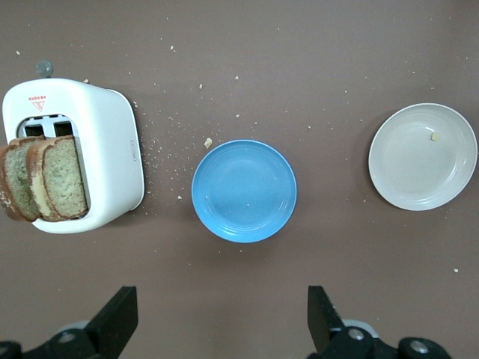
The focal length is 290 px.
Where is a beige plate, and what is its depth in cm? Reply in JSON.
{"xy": [423, 156], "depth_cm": 53.6}
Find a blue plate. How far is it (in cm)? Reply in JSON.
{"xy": [244, 191], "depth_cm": 56.6}
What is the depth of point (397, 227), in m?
0.573
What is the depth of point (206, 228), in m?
0.585
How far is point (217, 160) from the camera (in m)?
0.548
